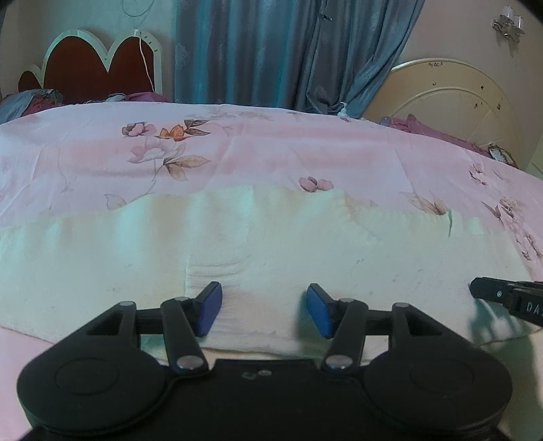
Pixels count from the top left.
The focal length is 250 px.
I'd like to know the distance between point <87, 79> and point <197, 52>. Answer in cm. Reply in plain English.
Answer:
Roughly 80.9 cm.
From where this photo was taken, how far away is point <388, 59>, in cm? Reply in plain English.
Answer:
It's 110.2 cm away.
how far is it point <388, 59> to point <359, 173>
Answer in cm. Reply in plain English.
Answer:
Estimated: 137.0 cm.
